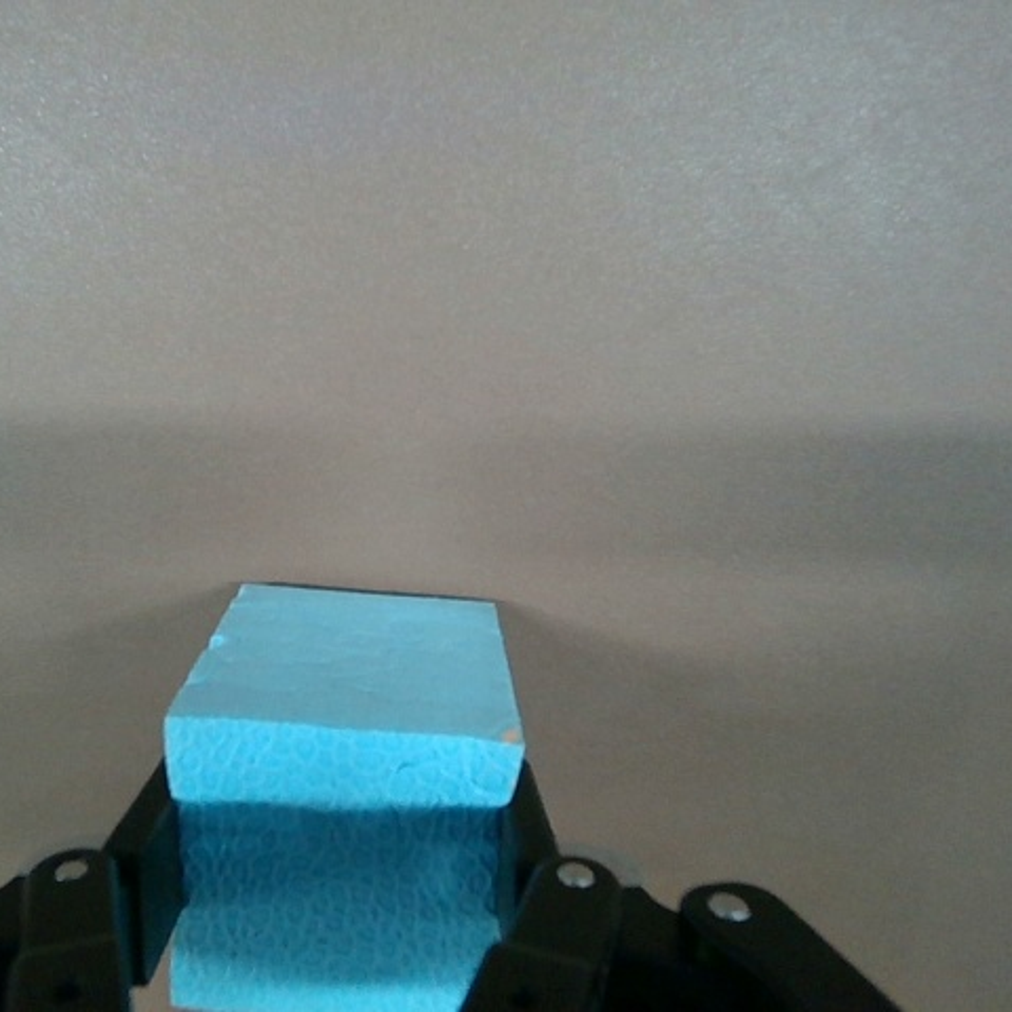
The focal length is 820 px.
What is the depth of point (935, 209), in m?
0.168
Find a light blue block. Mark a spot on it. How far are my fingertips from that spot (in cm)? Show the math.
Where the fingertips would meet: pixel (345, 824), depth ≈ 16.4 cm
Light blue block: pixel (344, 726), depth ≈ 13.1 cm
Ahead = object depth - fingertip depth = 13.1 - 16.4 = -3.3 cm
Right of the fingertips ≈ 0.2 cm
Down from the fingertips ≈ -2.8 cm
Distance = √(ahead² + right² + down²) = √((-3.3)² + 0.2² + (-2.8)²) = 4.3 cm
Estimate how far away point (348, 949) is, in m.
0.140
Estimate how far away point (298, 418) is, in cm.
18.2
